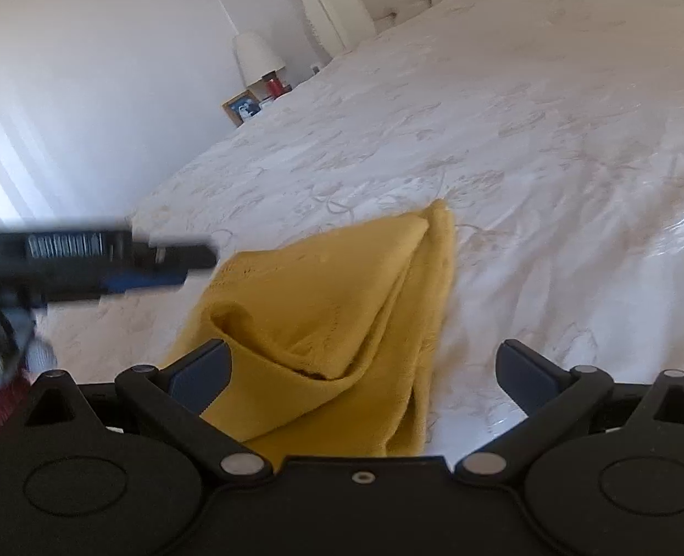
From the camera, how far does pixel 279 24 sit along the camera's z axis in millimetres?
1493

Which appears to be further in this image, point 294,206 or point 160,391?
point 294,206

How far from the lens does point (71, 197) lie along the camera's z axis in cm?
130.6

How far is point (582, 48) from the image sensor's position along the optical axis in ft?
1.424

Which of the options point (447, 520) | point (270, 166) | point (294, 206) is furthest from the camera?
point (270, 166)

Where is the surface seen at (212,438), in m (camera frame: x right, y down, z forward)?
(-0.023, 0.028, 0.065)

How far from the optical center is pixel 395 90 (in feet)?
2.265

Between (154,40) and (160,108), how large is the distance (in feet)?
1.061

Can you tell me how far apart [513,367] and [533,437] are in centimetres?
4.9

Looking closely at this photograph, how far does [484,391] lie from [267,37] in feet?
6.023

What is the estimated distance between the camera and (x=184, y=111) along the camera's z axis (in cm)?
158.3

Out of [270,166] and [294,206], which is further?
[270,166]

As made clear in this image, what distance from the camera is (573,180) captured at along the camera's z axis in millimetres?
262

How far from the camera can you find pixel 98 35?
125.5 cm

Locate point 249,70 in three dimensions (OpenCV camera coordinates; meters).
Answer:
(-0.412, -0.879, 1.567)

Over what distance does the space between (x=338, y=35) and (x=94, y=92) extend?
3.304 ft

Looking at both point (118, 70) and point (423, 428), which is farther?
point (118, 70)

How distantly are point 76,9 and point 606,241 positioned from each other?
1925mm

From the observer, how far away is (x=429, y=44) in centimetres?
79.4

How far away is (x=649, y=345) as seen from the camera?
0.469 feet

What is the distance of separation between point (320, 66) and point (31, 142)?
124.2 centimetres

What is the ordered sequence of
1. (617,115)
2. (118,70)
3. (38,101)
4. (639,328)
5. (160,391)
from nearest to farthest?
(160,391)
(639,328)
(617,115)
(38,101)
(118,70)

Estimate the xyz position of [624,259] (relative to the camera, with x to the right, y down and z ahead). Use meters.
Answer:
(0.153, -0.008, 0.184)
